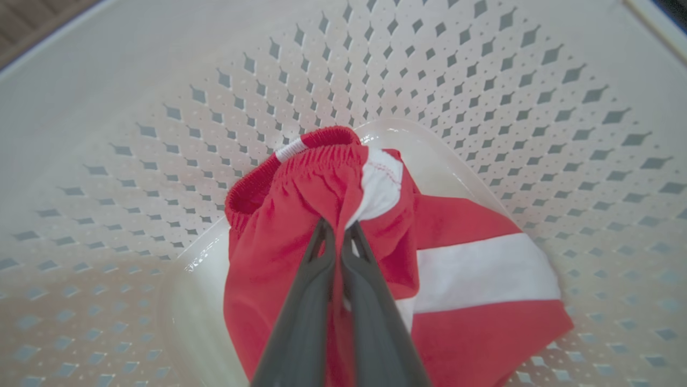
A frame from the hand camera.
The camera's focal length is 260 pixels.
Okay, point (131,281) versus point (512,121): which one's closer to the camera?
Options: point (131,281) | point (512,121)
point (512,121)
Distance of point (144,232) from the lens?
Options: 6.4 inches | 41.9 inches | 12.0 inches | 22.4 inches
6.4 inches
Please determine how far apart point (86,250) and point (190,320) are.
Options: 3.0 inches | 1.6 inches | 0.8 inches | 5.7 inches
3.0 inches
Let me know the depth of point (86,250).
Options: 1.2 inches | 5.4 inches | 3.3 inches | 2.0 inches
5.4 inches
Do you think point (190,320) or point (599,191) is closer to the camera?
Options: point (599,191) | point (190,320)
point (599,191)
Depth to point (396,34), please.
Options: 2.5 inches | 5.0 inches
5.0 inches
